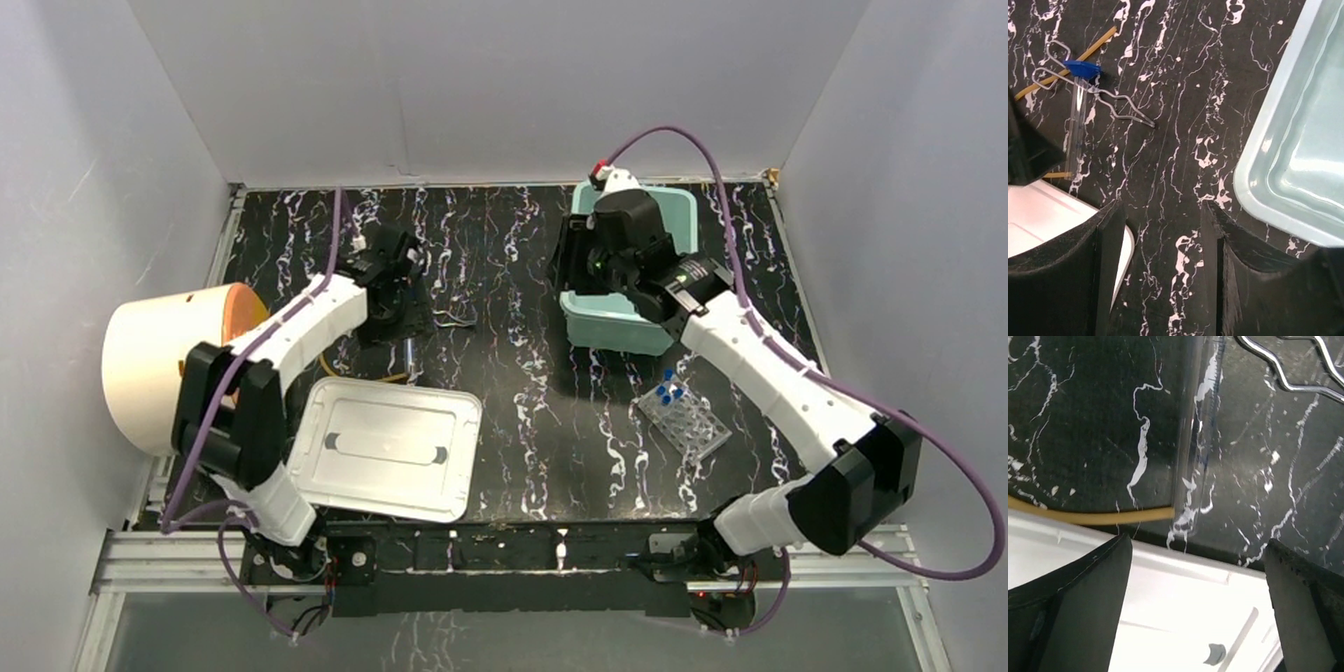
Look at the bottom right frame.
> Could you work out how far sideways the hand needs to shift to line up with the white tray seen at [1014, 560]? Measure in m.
Left 0.137 m.
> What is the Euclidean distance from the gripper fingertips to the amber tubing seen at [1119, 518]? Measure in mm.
91 mm.
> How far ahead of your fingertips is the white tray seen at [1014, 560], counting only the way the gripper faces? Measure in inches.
1.2 in.
